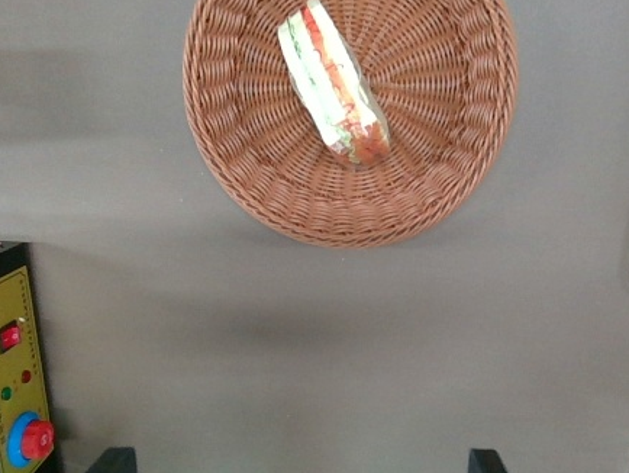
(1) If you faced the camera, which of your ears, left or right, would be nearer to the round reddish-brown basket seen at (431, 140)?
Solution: left
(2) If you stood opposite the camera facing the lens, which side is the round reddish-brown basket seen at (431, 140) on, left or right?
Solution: left
